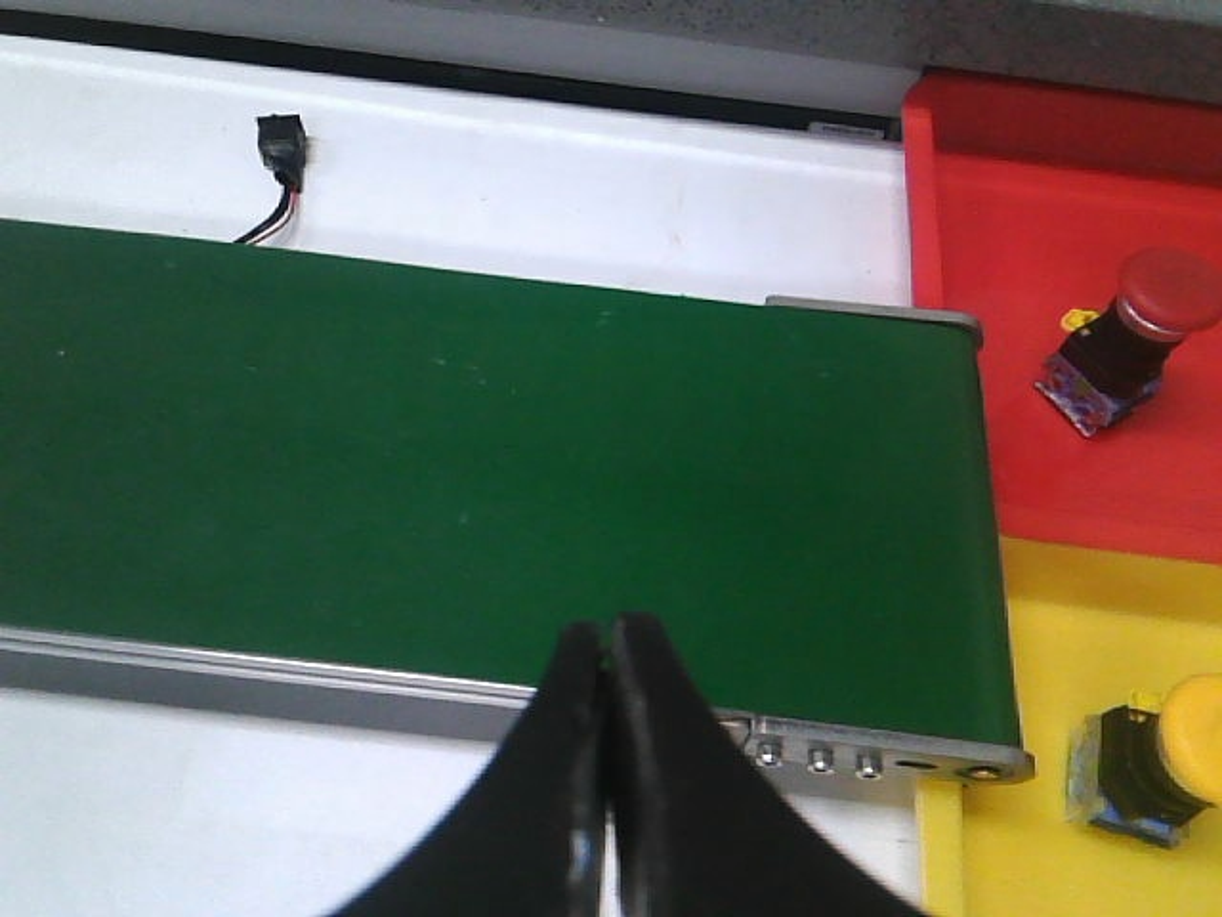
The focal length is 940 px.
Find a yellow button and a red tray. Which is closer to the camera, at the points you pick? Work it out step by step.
Yellow button: pixel (1190, 725), depth ≈ 26.6 cm
Red tray: pixel (1037, 182), depth ≈ 47.5 cm
Comparison: 26.6 < 47.5
Closer to the camera: yellow button
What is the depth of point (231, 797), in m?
0.315
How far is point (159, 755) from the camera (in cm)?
32.1
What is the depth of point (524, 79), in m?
0.499
